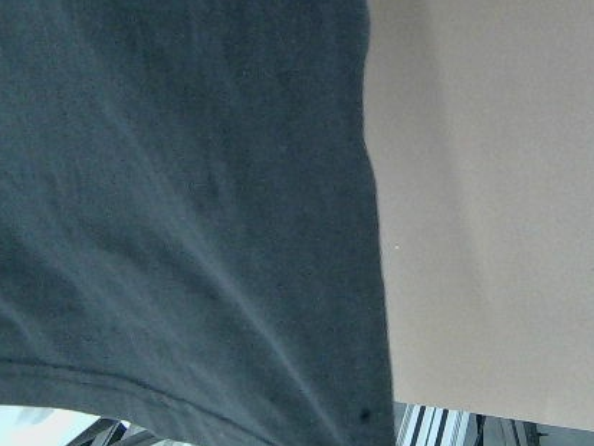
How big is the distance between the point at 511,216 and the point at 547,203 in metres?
0.021

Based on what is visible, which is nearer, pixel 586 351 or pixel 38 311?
pixel 38 311

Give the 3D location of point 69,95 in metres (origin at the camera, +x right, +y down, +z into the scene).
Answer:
(-0.098, -0.055, 0.293)

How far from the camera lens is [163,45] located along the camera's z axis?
26.7 cm

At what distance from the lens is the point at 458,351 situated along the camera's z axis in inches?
17.45

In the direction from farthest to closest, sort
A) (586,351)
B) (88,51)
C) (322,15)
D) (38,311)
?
(586,351) → (38,311) → (88,51) → (322,15)

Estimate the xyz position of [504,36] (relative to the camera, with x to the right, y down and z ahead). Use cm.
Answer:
(8.9, -8.0, 27.9)

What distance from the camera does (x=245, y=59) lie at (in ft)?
0.824

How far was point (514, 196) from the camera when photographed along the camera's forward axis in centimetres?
33.6

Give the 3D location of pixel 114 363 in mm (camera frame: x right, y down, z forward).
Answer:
(-77, 59, 288)

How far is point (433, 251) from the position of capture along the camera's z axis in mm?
387

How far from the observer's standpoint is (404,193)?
364mm

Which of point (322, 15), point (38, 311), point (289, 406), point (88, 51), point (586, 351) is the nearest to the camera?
point (289, 406)

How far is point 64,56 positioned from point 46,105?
0.080 feet

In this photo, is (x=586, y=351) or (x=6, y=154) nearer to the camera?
(x=6, y=154)

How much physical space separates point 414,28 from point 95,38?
0.137 metres

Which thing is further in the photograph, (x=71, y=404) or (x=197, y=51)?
(x=71, y=404)

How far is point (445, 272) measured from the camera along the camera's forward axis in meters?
0.395

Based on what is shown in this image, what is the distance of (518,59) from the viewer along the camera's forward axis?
28.3 centimetres

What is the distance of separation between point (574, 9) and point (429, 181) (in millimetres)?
120

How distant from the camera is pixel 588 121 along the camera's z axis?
291mm

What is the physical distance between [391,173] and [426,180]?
0.75 inches

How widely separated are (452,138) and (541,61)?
0.061 metres
